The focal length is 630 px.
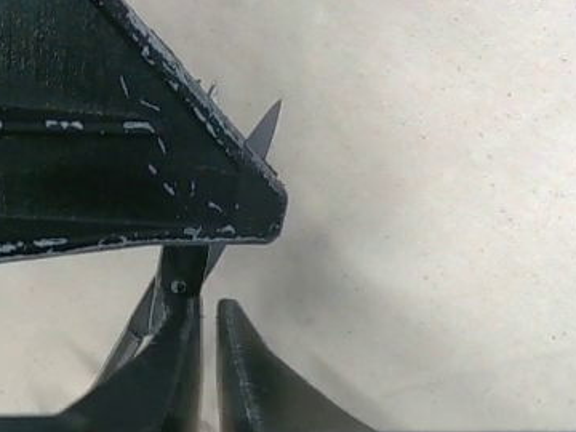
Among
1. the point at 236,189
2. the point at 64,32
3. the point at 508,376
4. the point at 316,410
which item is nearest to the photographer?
the point at 316,410

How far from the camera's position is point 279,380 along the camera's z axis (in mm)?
94

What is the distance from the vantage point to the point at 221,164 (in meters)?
0.12

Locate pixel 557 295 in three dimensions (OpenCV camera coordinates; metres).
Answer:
(0.073, 0.022, 0.180)

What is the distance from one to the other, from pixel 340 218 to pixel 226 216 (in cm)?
6.6

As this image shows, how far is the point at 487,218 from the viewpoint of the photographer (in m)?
0.18

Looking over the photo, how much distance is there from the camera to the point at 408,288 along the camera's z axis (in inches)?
7.32

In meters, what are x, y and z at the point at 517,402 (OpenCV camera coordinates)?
(0.063, 0.052, 0.180)

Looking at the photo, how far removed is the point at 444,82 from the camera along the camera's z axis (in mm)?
188

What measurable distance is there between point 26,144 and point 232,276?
97mm

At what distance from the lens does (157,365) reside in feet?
0.32

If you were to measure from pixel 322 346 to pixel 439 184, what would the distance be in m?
0.06

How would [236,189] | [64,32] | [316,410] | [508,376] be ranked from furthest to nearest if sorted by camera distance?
[508,376] > [236,189] > [64,32] > [316,410]

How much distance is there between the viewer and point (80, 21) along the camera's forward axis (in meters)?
0.10

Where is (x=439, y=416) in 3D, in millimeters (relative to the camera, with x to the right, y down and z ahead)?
(43, 57, 183)

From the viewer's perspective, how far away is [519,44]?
7.28 inches

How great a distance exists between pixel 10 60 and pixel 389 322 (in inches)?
5.00

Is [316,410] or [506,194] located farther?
[506,194]

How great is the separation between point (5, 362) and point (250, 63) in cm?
13.0

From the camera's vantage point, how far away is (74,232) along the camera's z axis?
0.380 feet

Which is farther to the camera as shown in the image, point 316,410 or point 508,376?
point 508,376

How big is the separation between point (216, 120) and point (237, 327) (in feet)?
0.13

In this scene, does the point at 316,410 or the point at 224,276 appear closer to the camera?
the point at 316,410
